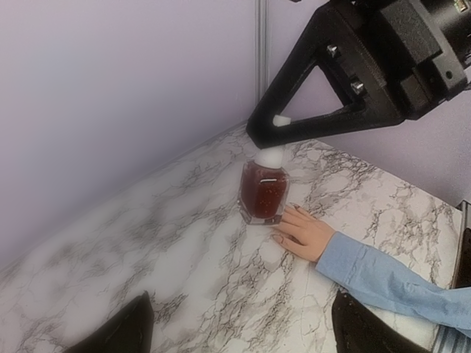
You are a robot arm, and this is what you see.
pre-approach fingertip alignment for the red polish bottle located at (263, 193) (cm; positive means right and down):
[+1.1, -2.4]
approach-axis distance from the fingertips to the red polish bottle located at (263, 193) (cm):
5.9
